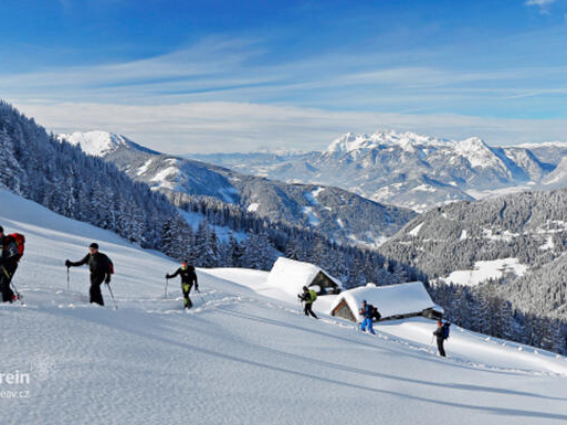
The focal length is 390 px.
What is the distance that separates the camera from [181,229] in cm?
8220

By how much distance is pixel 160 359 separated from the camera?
30.1 ft

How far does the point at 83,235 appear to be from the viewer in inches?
2167

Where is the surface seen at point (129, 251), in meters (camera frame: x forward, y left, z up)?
(41.50, 15.24, -3.92)

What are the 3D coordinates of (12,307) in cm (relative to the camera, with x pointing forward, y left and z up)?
(1028, 650, -231)

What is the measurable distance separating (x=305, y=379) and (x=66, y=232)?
171 ft

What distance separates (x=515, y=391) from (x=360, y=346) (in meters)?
5.65

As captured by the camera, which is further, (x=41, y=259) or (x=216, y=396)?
(x=41, y=259)

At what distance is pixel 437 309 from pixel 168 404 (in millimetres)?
46363

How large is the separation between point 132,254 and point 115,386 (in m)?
32.7

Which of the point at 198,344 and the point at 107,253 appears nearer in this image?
the point at 198,344

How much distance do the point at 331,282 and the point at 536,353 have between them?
25459mm

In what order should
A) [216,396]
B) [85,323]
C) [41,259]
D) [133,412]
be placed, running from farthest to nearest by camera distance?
[41,259] > [85,323] > [216,396] > [133,412]

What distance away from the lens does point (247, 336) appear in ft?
43.0

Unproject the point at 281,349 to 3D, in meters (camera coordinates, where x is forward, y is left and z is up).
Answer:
(12.39, 0.01, -4.29)

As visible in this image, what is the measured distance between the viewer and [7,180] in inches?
3077

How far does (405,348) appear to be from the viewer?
18.8m

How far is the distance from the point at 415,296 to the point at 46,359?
4525 centimetres

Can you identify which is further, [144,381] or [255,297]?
[255,297]

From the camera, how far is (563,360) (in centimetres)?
3146

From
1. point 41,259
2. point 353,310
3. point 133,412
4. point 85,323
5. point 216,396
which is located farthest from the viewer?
point 353,310

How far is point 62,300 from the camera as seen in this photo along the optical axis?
13.1m

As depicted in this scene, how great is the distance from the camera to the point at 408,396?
32.8 ft
